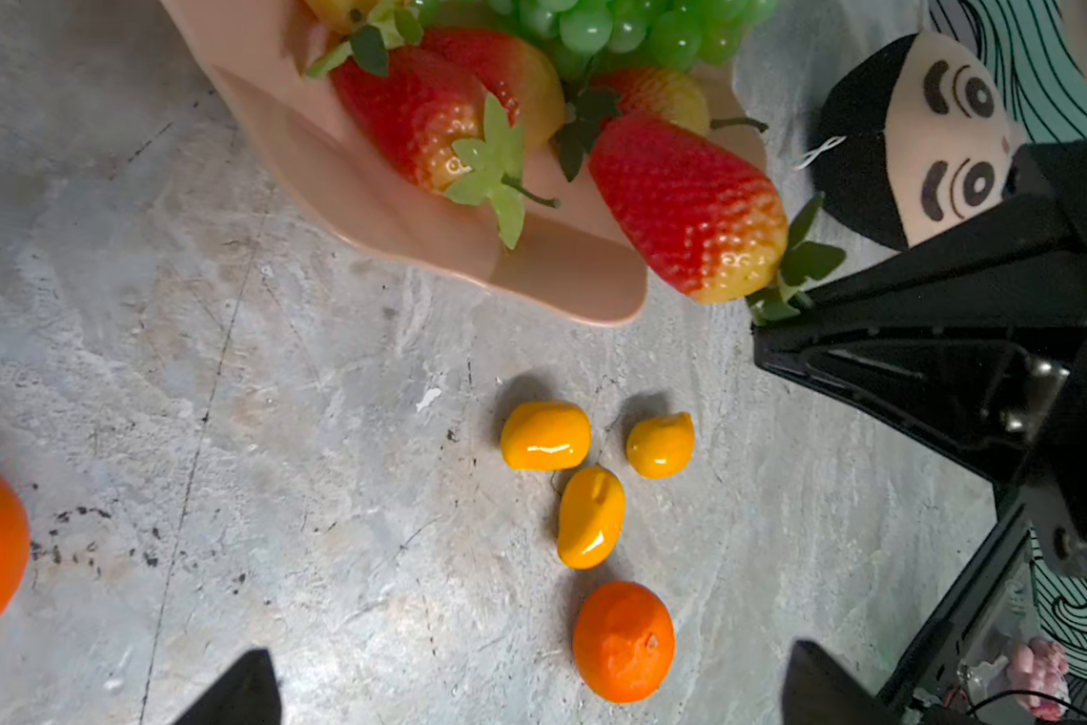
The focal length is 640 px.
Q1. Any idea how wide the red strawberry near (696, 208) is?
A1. approx. 3.7cm

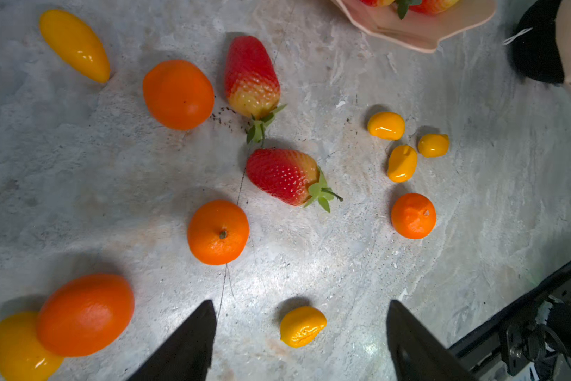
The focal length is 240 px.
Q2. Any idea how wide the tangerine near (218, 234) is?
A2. approx. 4.0cm

